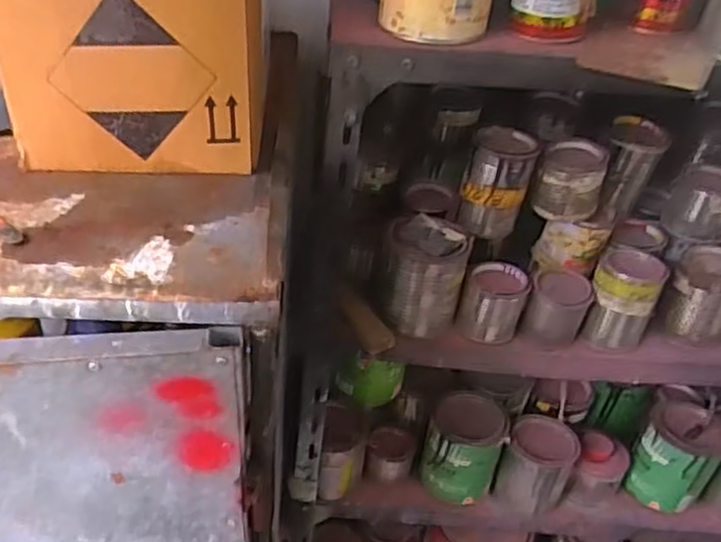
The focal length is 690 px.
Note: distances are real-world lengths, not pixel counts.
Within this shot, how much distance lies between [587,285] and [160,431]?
0.56 m

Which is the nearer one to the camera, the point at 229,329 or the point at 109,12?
the point at 229,329

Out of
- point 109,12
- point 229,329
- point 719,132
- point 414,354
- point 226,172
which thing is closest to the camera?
point 229,329

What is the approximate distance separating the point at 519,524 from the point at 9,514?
75.0 centimetres

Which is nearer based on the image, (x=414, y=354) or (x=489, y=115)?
(x=414, y=354)

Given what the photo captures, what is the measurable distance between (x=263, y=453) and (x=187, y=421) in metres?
0.09

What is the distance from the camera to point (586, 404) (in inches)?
43.66

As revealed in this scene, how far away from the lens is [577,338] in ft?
2.90

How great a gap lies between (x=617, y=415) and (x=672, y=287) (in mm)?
322

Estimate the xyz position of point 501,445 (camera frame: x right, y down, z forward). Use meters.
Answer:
(0.198, 0.253, 0.978)

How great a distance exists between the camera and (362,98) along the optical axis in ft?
2.21

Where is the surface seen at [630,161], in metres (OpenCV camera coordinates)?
(0.327, -0.127, 0.908)

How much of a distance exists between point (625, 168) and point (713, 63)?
243mm

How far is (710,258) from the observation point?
2.904 ft

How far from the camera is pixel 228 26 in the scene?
0.57 m

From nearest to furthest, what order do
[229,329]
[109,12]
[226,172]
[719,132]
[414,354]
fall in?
[229,329] < [109,12] < [226,172] < [414,354] < [719,132]

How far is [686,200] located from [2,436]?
2.697 feet

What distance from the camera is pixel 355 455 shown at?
3.176 feet

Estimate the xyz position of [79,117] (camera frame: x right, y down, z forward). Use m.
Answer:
(-0.243, -0.128, 0.595)

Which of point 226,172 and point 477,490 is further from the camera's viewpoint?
point 477,490

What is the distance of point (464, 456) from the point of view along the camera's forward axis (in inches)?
38.04

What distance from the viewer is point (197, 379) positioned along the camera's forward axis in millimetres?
493

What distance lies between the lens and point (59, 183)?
601 millimetres
